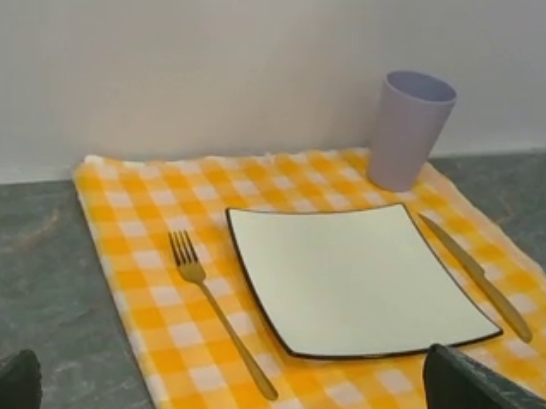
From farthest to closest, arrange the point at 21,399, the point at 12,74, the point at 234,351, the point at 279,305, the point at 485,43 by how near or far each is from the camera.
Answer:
the point at 485,43 → the point at 12,74 → the point at 279,305 → the point at 234,351 → the point at 21,399

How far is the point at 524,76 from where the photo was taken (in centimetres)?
97.2

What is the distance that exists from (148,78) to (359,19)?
258 mm

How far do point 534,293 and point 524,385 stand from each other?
15.6cm

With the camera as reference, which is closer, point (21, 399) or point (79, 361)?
point (21, 399)

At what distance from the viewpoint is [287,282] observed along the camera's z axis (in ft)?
2.087

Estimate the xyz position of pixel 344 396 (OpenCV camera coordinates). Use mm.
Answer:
(58, 157, 542)

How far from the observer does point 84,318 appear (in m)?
0.574

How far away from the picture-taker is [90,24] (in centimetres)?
69.3

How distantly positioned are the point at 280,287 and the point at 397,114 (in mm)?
280

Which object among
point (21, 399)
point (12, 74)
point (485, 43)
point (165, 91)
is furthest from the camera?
point (485, 43)

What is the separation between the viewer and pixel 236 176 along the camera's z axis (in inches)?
31.66

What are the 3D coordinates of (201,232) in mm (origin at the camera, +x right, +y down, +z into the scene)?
(-74, 30, 699)

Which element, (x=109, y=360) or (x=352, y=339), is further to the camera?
(x=352, y=339)

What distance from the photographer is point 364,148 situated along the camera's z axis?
0.925 meters

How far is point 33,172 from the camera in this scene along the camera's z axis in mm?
753

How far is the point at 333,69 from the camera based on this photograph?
84.2 centimetres

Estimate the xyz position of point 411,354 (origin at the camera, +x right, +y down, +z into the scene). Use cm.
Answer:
(12.1, 13.2, 58.6)

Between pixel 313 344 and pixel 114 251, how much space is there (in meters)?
0.216

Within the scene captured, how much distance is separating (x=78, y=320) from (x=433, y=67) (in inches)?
22.47

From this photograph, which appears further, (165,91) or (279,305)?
(165,91)

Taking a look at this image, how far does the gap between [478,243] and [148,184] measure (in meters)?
0.379

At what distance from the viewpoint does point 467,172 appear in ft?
3.047
